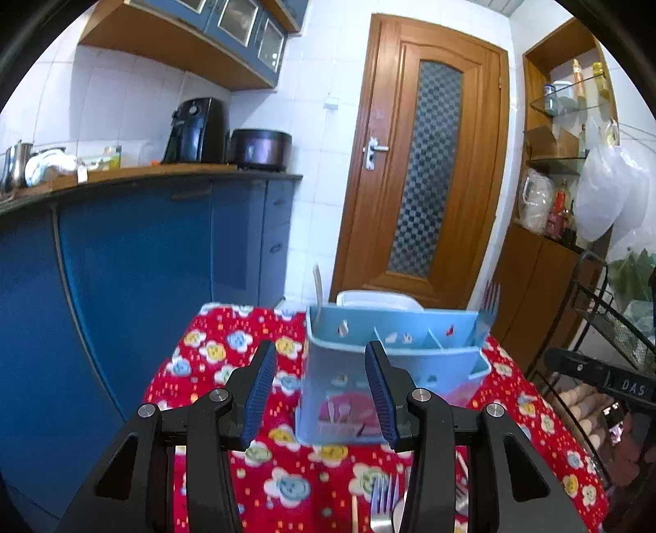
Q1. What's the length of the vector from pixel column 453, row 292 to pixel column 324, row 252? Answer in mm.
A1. around 814 millimeters

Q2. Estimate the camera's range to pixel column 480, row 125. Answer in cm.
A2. around 100.0 centimeters

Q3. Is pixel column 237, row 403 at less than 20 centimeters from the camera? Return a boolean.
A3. true

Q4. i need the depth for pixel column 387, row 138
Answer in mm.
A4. around 1140 millimeters

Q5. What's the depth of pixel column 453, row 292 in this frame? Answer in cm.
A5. around 138.0 centimeters

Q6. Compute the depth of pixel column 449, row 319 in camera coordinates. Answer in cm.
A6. around 24.2 centimeters

